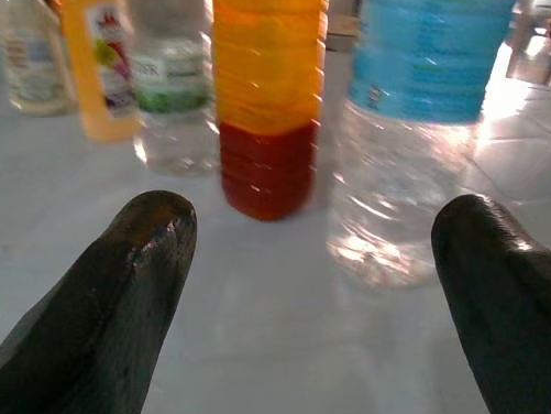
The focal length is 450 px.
Q1. Give the 3D distance separating the surface at 256,194 and the surface at 47,209.
A1. 0.132 meters

Q2. If you measured from the camera, would the surface at 462,89 or the surface at 228,192 be closer?
A2. The surface at 462,89

Q3. Measure how much further back the surface at 47,209 is relative to the surface at 320,381.
A3. 0.104 meters

Q4. i need the depth for the surface at 179,12
A4. 0.278 meters

Q5. Length of the straight line joining the surface at 320,381 and the surface at 315,7?
A5. 0.175 meters

